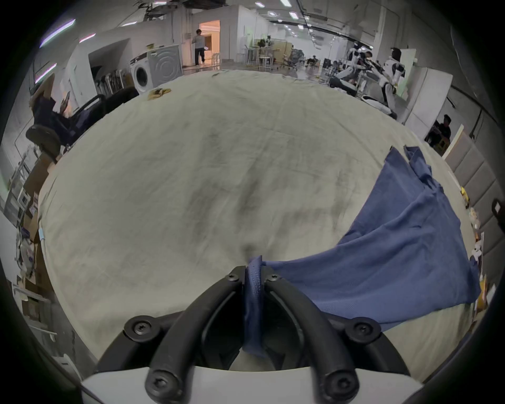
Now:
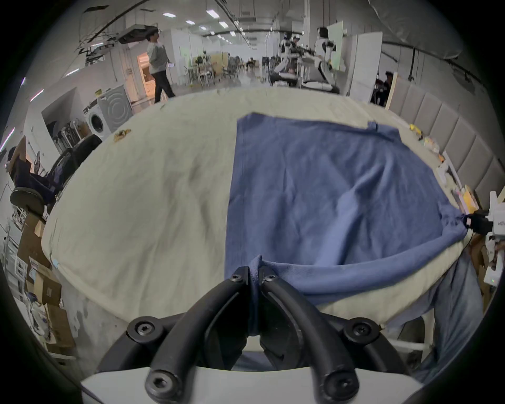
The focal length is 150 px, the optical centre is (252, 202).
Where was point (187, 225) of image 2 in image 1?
hidden
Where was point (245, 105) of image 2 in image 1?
[317, 103]
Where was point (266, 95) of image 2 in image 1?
[337, 99]
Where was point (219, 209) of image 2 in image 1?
hidden
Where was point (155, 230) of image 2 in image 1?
[159, 280]
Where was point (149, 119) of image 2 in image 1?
[195, 84]
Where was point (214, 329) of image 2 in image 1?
on the gripper
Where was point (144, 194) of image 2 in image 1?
[153, 196]
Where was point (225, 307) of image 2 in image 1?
on the gripper
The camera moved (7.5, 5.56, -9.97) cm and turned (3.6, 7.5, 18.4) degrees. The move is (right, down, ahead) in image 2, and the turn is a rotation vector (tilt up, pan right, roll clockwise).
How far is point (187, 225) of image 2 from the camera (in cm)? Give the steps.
In image 1: hidden, so can't triangulate
Estimated depth ≈ 19.1 cm
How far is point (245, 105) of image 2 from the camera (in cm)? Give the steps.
In image 1: (317, 103)
Lens distortion: too large to triangulate
Estimated depth ≈ 51.1 cm
